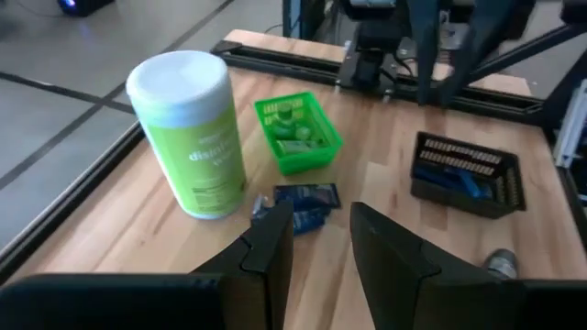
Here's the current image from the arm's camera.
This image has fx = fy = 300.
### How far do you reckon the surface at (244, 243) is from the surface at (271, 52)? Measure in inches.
I get 28.9 inches.

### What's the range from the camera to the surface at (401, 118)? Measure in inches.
Estimated at 23.8 inches.

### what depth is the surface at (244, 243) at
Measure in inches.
2.8 inches from the camera.

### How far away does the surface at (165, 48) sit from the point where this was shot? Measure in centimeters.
255.4 centimeters from the camera.

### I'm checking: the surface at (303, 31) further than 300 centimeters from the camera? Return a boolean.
false

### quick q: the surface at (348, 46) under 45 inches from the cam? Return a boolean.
true

